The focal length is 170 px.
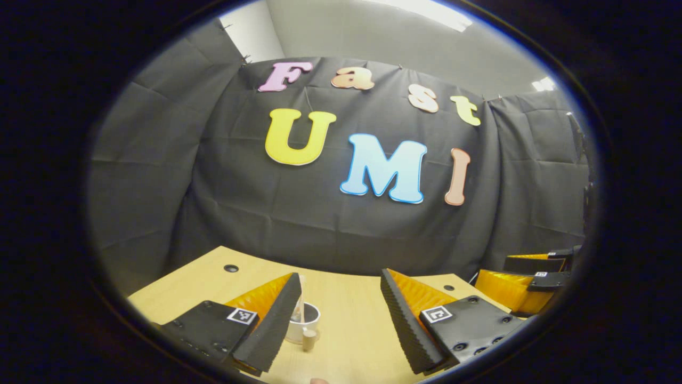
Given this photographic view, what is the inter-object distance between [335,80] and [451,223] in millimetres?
1176

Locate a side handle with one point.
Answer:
[309, 340]

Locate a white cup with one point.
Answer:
(310,316)

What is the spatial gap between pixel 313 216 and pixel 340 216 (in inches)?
5.09

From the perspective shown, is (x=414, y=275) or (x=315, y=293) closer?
(x=315, y=293)

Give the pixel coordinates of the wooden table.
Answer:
[351,336]

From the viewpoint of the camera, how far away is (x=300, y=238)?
0.814 m

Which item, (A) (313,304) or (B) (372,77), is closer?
(A) (313,304)

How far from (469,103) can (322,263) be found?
1.504 meters

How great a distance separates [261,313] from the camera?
0.231ft

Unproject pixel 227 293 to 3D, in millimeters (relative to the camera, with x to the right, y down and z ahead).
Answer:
(-364, 350, 373)

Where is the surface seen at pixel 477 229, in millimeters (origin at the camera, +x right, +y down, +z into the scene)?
(835, 222, 780)

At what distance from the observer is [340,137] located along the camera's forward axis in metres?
0.821

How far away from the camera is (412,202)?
801 mm

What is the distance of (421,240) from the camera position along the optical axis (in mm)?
800

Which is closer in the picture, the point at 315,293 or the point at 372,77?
the point at 315,293

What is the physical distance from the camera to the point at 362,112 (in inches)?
32.22

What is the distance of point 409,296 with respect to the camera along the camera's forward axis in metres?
0.090

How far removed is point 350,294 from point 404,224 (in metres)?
0.463

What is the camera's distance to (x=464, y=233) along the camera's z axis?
786 millimetres
